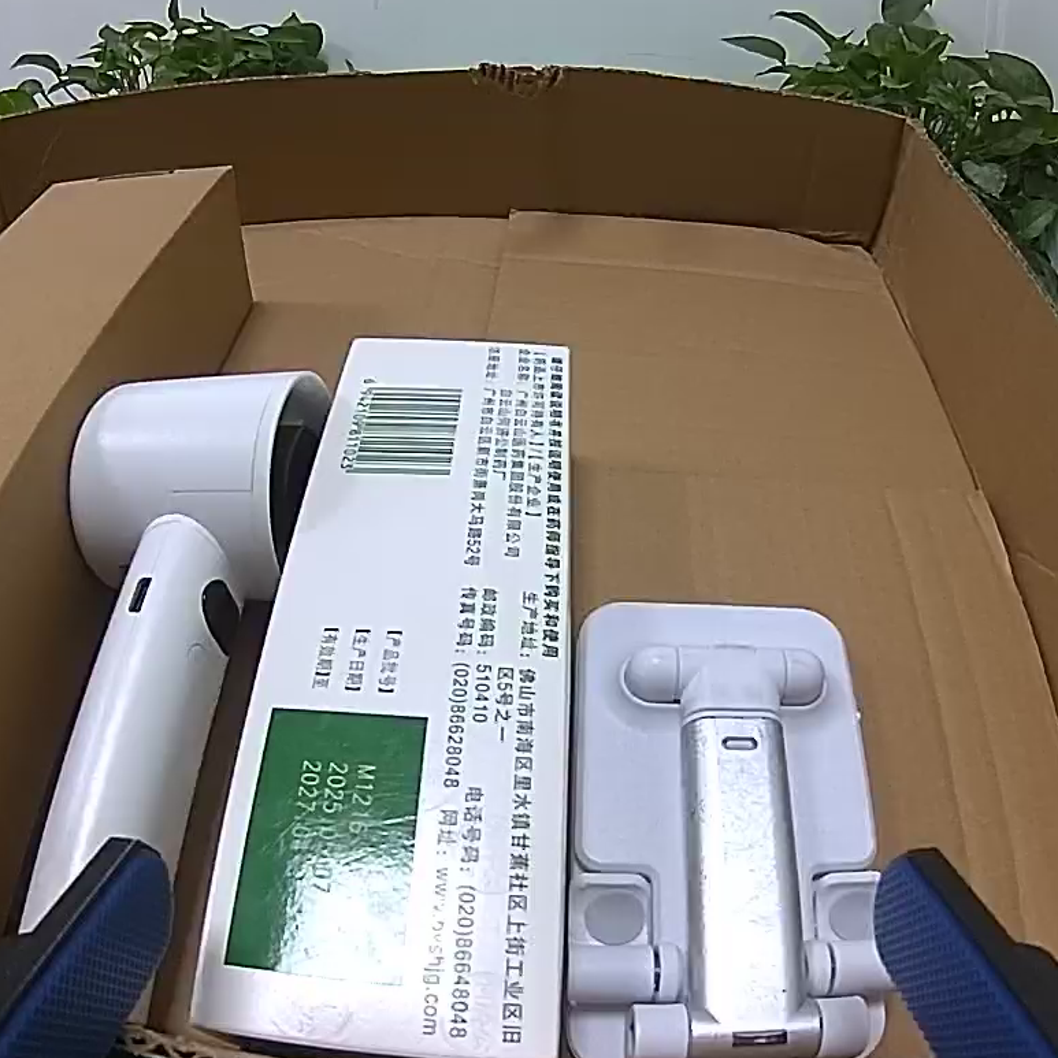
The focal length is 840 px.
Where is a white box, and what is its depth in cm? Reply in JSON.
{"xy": [388, 886], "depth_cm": 13.5}
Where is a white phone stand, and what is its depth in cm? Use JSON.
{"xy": [721, 880], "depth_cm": 15.0}
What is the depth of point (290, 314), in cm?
30.9
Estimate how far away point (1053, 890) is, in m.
0.166
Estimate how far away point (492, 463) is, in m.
0.197
